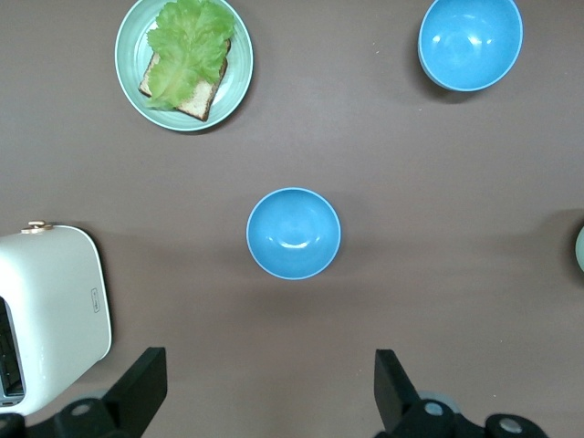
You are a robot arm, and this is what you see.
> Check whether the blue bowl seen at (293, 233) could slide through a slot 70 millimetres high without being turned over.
yes
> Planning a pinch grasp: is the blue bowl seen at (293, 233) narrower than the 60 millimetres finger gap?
no
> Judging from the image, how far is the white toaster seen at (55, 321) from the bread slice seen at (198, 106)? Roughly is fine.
353 millimetres
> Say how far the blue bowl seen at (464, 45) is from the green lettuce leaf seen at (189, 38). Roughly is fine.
397 millimetres
